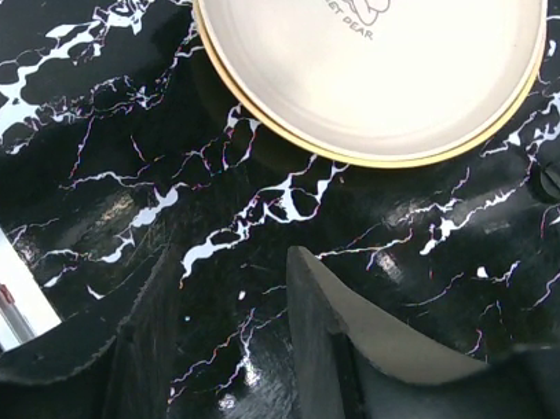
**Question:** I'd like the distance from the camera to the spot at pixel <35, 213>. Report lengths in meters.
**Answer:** 0.270m

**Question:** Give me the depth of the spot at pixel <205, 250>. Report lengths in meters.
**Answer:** 0.282m

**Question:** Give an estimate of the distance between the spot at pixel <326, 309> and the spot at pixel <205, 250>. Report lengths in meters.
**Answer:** 0.190m

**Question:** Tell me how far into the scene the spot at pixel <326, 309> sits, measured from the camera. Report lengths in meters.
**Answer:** 0.098m

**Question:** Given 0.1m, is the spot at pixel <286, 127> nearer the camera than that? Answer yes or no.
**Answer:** No

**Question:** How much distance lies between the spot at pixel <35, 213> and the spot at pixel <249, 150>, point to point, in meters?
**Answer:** 0.118m

